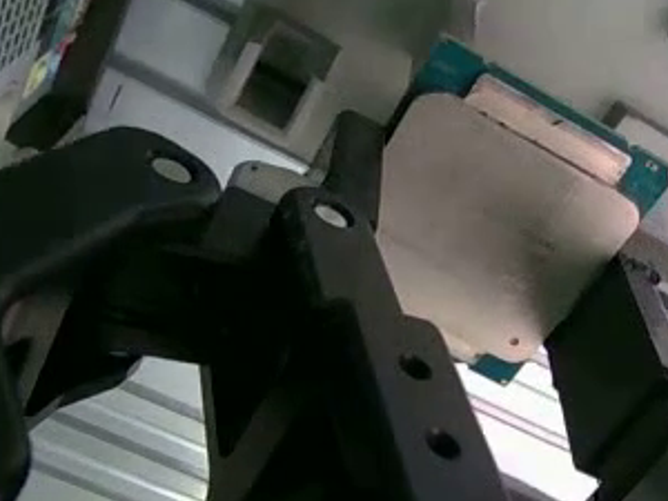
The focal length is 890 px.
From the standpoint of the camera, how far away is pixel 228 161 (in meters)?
0.380

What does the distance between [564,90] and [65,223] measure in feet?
0.912

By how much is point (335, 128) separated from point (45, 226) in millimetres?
66

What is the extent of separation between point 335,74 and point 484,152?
216 millimetres

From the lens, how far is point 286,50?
1.096 feet

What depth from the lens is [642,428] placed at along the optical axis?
4.96 inches

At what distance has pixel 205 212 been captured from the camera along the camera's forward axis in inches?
4.28

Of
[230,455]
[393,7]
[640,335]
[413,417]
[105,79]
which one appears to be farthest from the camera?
[105,79]

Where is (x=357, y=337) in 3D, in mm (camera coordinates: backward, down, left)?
(-89, 9, -2)

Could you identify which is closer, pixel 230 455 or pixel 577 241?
pixel 230 455

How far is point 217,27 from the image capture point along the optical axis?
0.352 m

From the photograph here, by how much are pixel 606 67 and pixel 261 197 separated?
0.244 meters

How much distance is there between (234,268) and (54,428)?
40.0 centimetres

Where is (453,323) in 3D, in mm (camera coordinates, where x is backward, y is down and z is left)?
(-158, 13, -22)

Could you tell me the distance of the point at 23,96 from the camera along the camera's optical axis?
32.4 centimetres

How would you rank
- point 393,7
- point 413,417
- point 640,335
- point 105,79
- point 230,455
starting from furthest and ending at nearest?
point 105,79 > point 393,7 > point 640,335 > point 230,455 > point 413,417

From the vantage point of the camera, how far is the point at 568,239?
0.146m

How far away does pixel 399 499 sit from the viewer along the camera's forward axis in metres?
0.072

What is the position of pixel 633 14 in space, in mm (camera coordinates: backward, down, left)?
(-320, -88, -111)

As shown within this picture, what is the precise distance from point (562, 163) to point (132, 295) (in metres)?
0.071

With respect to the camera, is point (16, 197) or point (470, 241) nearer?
point (16, 197)

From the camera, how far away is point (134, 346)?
0.109m

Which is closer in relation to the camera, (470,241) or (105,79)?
(470,241)
